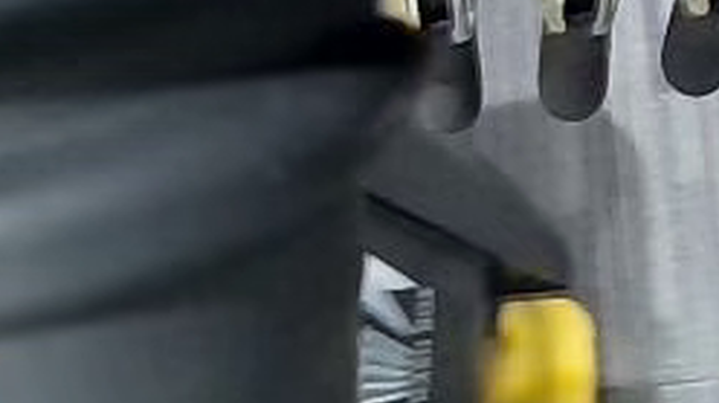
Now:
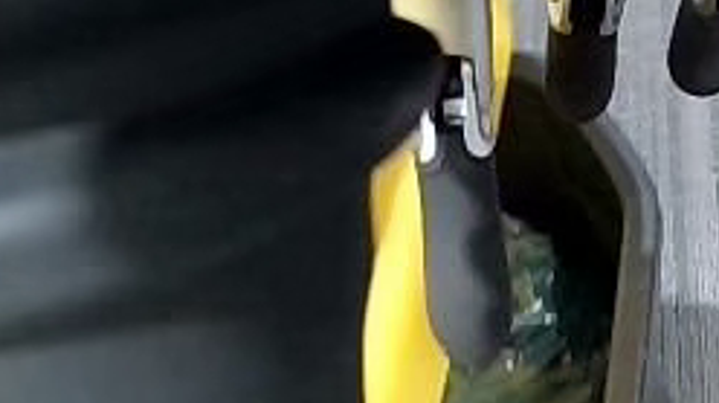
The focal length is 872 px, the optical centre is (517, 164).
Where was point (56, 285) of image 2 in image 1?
on the gripper
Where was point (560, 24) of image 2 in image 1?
on the gripper
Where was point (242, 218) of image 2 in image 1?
on the gripper
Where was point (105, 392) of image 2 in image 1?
on the gripper
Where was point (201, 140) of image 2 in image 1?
on the gripper
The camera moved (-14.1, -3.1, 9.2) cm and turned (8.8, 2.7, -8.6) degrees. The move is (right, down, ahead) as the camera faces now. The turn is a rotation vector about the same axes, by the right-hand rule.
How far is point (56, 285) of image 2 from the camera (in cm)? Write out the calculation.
Same point in image 1: it moves with the camera, so can't triangulate
Estimated depth ≈ 4.7 cm
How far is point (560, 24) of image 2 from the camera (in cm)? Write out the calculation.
Same point in image 1: it moves with the camera, so can't triangulate
Estimated depth ≈ 15.5 cm
